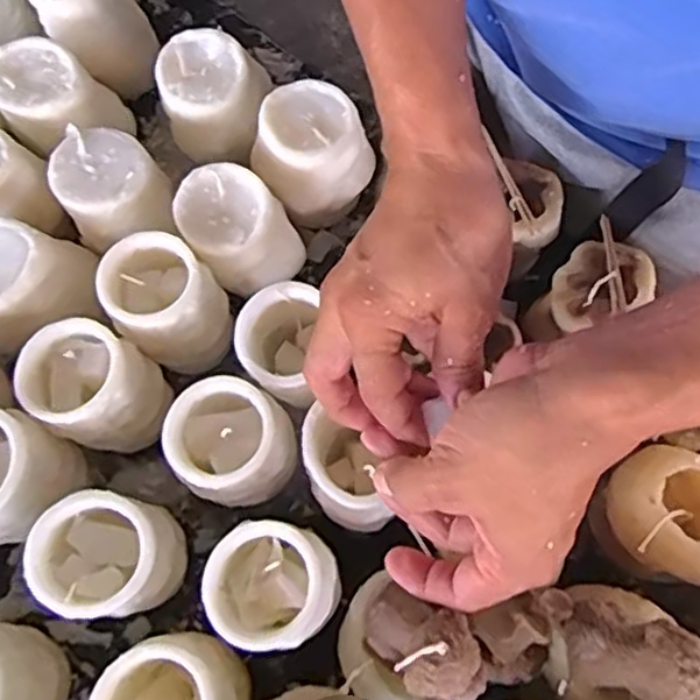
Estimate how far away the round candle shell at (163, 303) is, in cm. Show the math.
Edges: (111, 246), (221, 363)
Real span ≈ 10.3 cm
Span in pixels = sqrt((221 - 111)^2 + (363 - 246)^2) = 161 px
Focal length ≈ 730 px
Depth = focal length * real span / span in pixels = 730 * 10.3 / 161 = 46.7 cm
